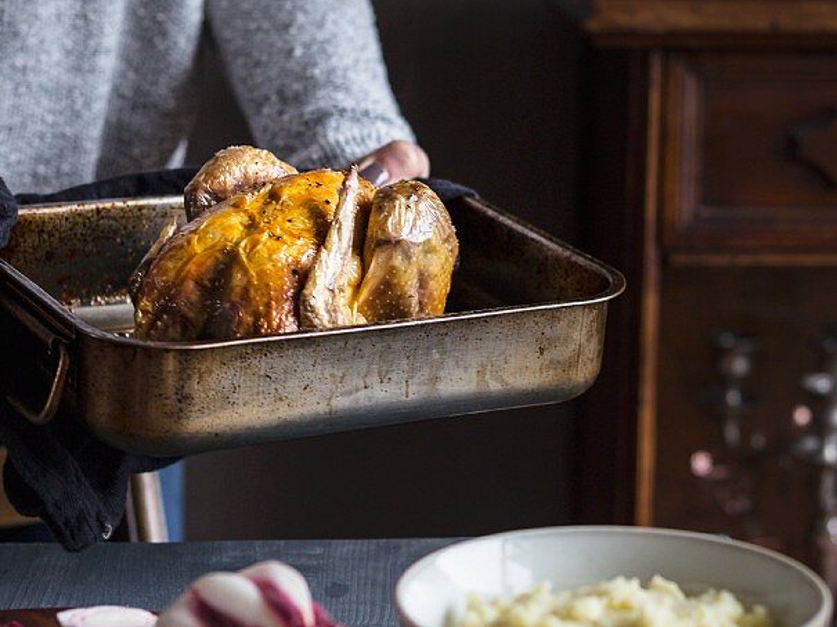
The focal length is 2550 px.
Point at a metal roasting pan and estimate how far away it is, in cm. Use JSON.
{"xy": [288, 375], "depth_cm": 119.2}
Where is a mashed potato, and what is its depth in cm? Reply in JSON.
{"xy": [612, 626], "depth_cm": 115.0}
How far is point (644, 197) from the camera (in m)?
2.170
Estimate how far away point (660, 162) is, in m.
2.165
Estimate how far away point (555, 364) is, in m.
1.256
